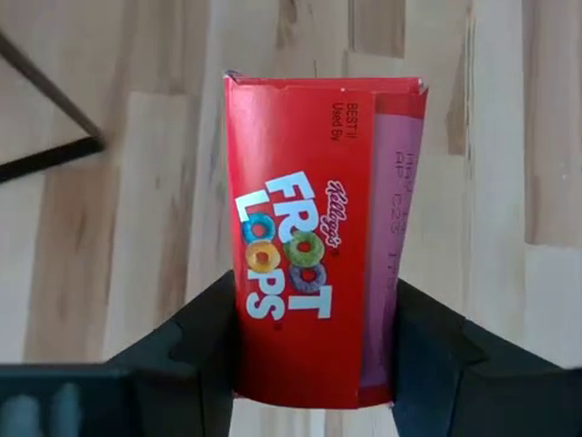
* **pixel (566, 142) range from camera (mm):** 281
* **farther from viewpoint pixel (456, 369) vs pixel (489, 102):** pixel (489, 102)
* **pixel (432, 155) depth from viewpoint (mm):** 265
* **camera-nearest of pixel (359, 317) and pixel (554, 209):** pixel (359, 317)
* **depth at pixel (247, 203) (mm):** 76
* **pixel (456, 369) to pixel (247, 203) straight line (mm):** 47
